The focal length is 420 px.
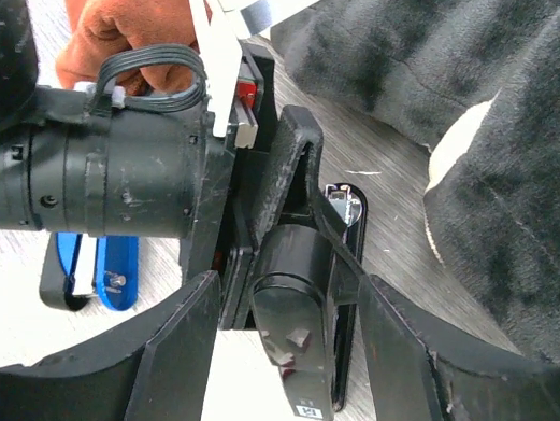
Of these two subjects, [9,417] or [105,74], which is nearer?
[9,417]

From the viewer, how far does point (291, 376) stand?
19.0 centimetres

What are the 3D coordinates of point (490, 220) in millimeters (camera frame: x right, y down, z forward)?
(89, 4, 175)

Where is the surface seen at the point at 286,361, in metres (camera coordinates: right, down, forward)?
(0.003, 0.059, 0.164)

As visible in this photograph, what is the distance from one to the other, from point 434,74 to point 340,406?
0.198 meters

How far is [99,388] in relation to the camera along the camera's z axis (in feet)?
0.190

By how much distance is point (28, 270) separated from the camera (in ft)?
1.115

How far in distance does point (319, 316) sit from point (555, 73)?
0.120 m

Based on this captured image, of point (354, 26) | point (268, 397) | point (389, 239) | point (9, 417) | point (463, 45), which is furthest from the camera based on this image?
point (389, 239)

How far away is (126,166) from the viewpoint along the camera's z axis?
15.6 centimetres

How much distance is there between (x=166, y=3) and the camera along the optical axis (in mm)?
315

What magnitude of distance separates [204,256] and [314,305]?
5.7 centimetres

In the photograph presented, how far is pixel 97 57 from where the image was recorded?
1.035 feet

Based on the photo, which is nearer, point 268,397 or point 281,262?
point 281,262

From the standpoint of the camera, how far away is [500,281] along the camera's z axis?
175 millimetres

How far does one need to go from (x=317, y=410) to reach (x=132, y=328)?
0.157 meters

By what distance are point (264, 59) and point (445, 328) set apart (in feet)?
0.474

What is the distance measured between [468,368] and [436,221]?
0.460ft

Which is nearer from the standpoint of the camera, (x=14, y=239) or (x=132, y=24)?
(x=132, y=24)

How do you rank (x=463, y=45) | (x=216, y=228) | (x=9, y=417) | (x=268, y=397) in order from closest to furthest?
1. (x=9, y=417)
2. (x=216, y=228)
3. (x=463, y=45)
4. (x=268, y=397)

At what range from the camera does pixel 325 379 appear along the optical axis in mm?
181

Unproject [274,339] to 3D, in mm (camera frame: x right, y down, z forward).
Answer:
(-2, 47, 153)

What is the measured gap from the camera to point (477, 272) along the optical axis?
0.180 m
